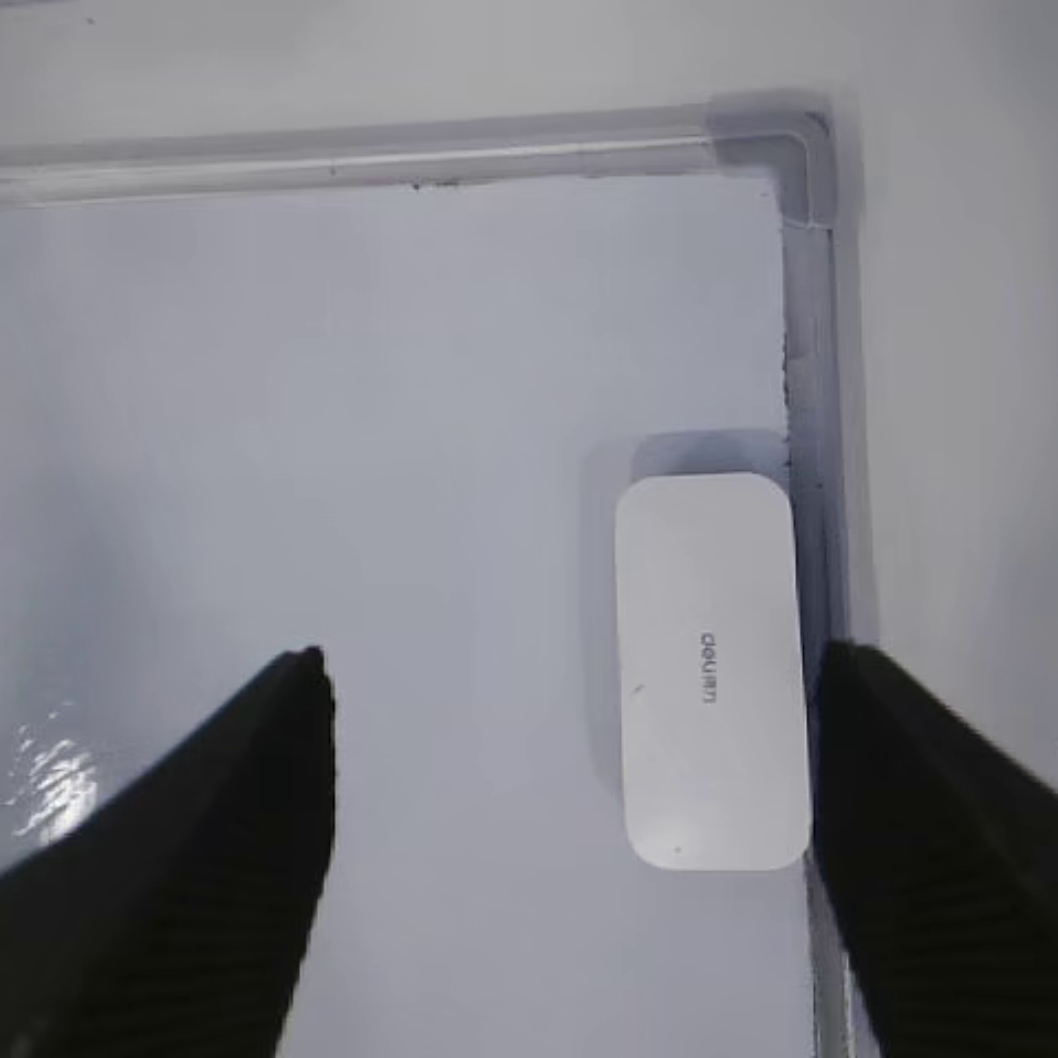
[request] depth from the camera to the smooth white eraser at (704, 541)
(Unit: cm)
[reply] 36.9 centimeters from the camera.
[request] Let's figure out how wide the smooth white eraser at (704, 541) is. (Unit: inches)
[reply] That'd be about 2.4 inches.
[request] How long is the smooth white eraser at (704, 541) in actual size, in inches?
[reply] About 5.1 inches.
